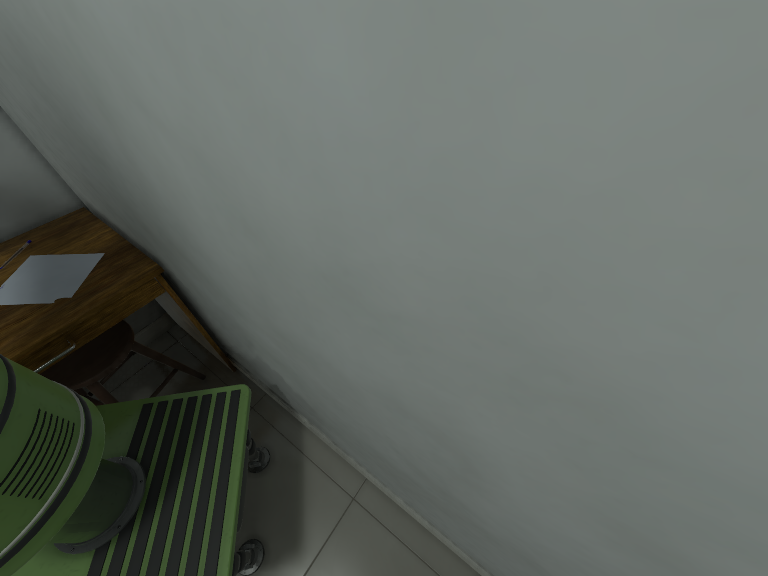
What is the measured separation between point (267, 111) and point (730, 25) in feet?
0.817

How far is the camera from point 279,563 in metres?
1.079

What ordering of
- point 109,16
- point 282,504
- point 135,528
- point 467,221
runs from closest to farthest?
point 467,221, point 109,16, point 135,528, point 282,504

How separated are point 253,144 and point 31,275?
1.161 m

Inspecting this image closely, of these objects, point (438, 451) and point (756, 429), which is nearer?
point (756, 429)

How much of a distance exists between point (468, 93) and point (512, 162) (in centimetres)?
3.9

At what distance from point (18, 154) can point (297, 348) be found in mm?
1163

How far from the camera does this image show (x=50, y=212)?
1.088 metres

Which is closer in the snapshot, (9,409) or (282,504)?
(9,409)

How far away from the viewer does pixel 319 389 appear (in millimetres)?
770

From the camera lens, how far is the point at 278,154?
263 mm

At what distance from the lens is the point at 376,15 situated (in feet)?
0.486

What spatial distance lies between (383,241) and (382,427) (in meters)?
0.508

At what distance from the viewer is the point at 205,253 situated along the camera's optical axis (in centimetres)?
59.6

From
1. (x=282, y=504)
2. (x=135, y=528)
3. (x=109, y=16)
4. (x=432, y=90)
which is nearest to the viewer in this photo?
(x=432, y=90)

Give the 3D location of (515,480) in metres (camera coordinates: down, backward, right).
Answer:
(0.255, -0.405, 0.174)

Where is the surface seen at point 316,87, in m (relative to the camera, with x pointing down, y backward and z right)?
(-0.128, -0.195, -0.043)

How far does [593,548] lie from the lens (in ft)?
1.295

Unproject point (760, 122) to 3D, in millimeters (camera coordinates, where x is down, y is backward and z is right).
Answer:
(-54, -100, 124)

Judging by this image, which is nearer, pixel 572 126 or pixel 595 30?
pixel 595 30

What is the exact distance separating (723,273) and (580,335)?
7.7cm

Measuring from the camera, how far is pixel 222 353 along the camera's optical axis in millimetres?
1395

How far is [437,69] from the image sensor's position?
147 millimetres
